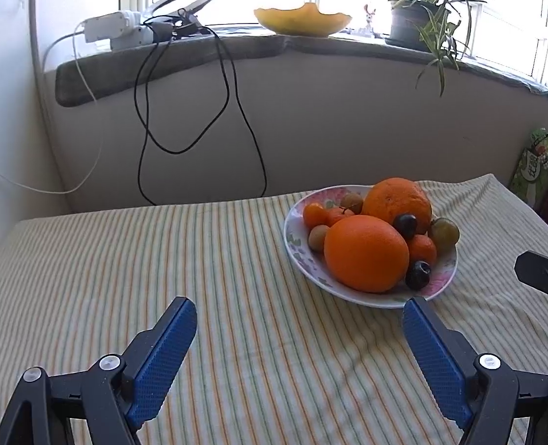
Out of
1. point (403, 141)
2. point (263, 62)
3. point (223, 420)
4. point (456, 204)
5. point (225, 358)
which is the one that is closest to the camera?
point (223, 420)

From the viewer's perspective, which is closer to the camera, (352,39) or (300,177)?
(352,39)

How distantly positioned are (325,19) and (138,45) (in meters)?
0.327

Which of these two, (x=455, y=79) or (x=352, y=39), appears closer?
(x=352, y=39)

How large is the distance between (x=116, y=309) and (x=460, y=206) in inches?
17.36

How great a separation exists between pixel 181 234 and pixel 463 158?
0.672 m

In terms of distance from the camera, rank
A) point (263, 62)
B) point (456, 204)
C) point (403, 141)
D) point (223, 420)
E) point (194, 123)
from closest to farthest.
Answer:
point (223, 420)
point (456, 204)
point (263, 62)
point (194, 123)
point (403, 141)

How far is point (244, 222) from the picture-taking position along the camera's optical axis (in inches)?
13.67

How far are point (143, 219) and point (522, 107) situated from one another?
89.0cm

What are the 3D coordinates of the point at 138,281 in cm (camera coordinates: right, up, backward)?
(-13.4, -5.8, -27.3)

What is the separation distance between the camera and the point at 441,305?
0.245 meters

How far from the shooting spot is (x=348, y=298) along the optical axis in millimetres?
221

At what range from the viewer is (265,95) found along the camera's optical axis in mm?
487

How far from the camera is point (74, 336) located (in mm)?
216

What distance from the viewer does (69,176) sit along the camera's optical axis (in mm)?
498

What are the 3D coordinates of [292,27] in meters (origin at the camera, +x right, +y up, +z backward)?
(0.026, 0.333, -0.438)

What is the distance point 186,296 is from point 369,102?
46.9 cm

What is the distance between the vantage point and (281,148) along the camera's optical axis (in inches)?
21.87

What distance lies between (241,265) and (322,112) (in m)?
0.354

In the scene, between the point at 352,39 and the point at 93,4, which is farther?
the point at 93,4

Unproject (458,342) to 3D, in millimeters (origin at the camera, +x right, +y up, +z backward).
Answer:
(56, -38, -75)

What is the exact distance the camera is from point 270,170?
1.910 feet

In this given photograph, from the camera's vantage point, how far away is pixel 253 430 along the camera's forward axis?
16.7 centimetres
